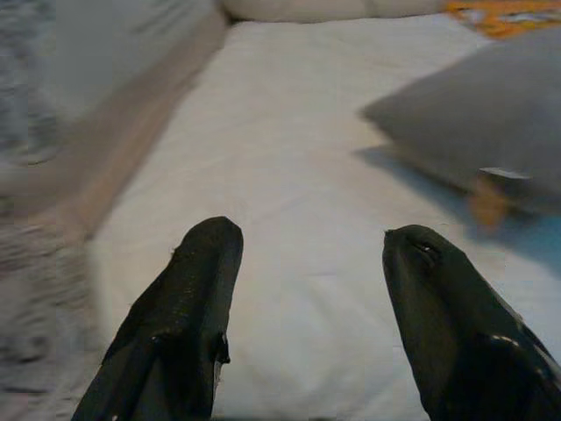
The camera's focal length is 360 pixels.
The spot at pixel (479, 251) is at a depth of 0.344 m.
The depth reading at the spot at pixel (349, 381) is 0.274 m.
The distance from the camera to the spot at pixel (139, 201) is 0.405 m.
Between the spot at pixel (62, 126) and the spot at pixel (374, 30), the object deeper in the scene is the spot at pixel (374, 30).
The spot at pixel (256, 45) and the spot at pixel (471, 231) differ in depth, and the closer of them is the spot at pixel (471, 231).
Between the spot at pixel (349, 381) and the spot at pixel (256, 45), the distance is 0.796 m.
